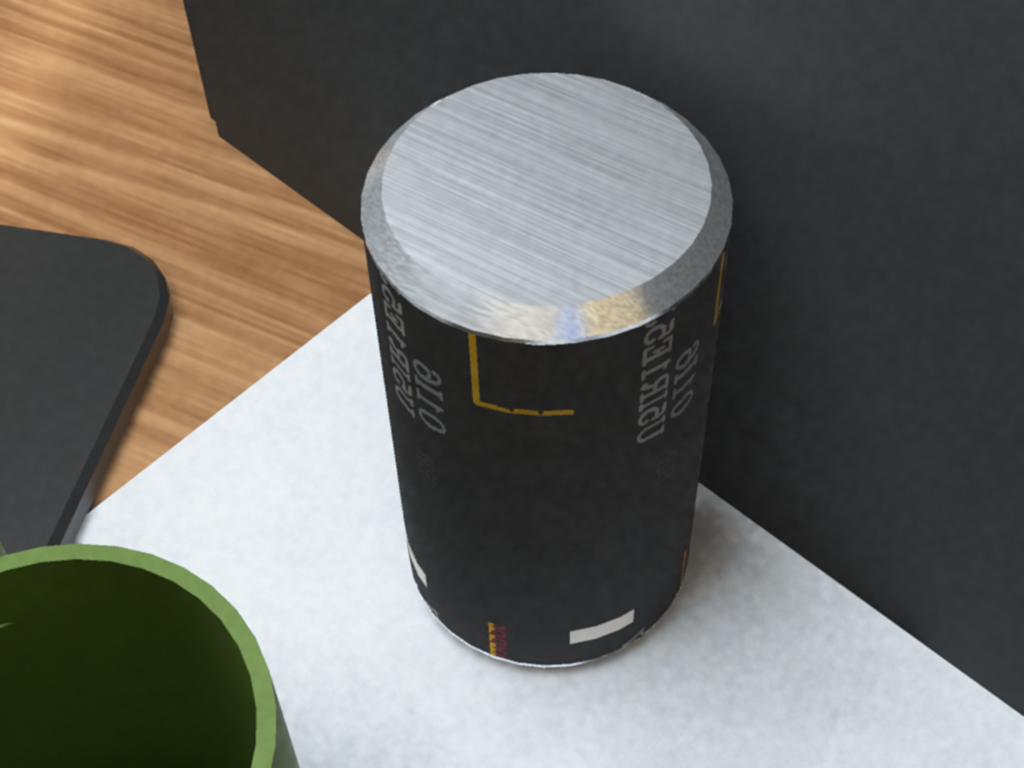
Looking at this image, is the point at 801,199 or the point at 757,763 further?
the point at 757,763

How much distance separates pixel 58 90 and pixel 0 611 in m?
0.254

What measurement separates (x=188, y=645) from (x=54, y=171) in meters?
0.224

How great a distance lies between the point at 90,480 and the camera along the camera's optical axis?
1.212 feet

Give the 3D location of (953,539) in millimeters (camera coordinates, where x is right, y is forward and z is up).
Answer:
(91, 313, -32)

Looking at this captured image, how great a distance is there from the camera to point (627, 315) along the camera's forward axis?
0.251m

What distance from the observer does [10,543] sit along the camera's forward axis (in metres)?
0.356

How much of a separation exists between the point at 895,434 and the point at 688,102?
0.079 metres

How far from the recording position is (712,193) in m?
0.265

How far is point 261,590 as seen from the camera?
1.175 feet

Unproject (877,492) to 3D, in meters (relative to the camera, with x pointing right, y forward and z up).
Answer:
(0.078, 0.323, -0.023)

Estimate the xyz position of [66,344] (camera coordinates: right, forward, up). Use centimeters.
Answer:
(-11.5, 39.3, 1.0)

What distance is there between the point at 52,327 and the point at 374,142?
9.7 cm

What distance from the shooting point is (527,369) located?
256mm

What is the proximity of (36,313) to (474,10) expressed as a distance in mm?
153

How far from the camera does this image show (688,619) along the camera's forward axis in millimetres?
351

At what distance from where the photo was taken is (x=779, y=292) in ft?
1.002

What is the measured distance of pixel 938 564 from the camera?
0.323 metres

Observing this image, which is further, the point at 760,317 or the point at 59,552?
the point at 760,317

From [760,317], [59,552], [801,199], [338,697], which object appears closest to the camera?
[59,552]

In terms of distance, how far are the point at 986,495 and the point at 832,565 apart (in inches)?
2.46

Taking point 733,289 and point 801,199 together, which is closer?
point 801,199

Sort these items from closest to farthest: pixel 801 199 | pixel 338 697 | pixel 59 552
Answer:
pixel 59 552 < pixel 801 199 < pixel 338 697
